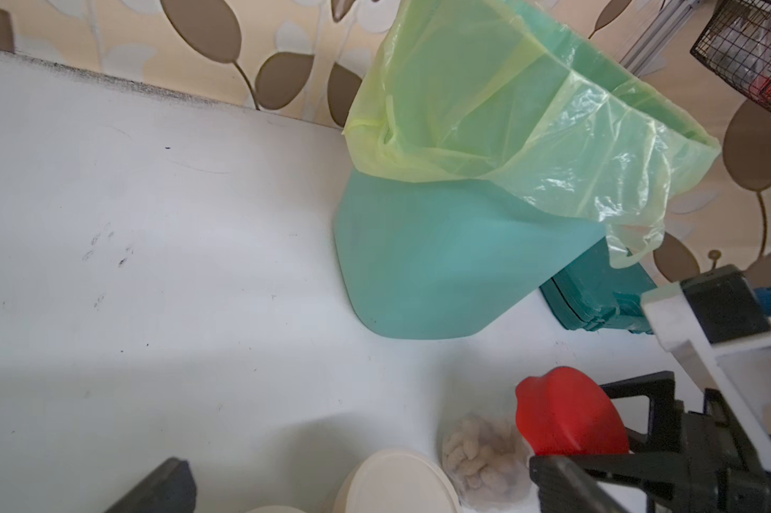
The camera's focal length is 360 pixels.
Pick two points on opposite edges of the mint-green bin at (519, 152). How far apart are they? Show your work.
Real size ≈ 33.9 cm
Edges: (387, 336), (581, 38)
Apparent size = √((581 − 387)² + (336 − 38)²) = 356 px
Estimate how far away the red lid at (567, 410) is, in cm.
25.5
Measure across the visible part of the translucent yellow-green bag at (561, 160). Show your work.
Real size ≈ 21.3 cm
Edges: (380, 47), (663, 225)
Apparent size = √((663 − 380)² + (225 − 47)²) = 334 px
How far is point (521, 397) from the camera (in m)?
0.266
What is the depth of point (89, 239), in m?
0.301
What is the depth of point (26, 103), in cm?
35.9
